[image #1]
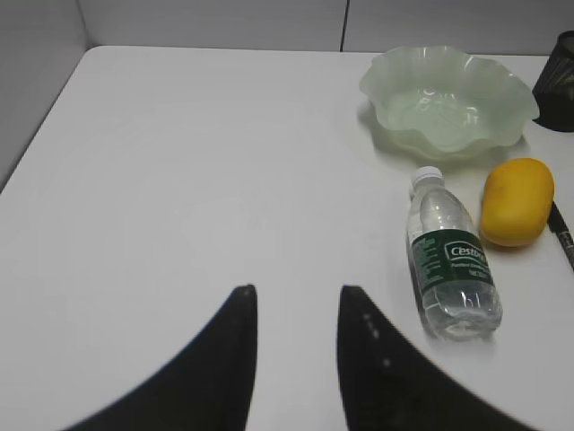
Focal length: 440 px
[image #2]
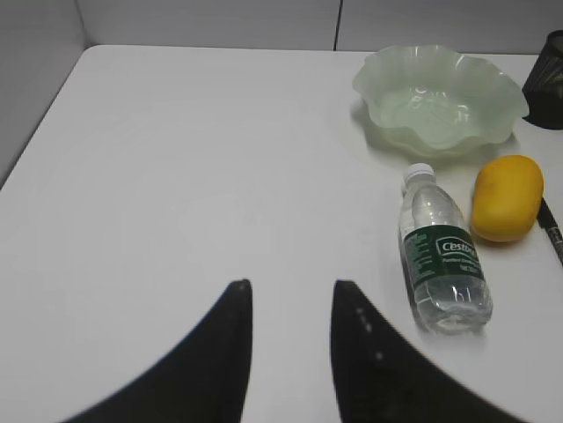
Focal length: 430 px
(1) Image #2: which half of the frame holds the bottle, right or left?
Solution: right
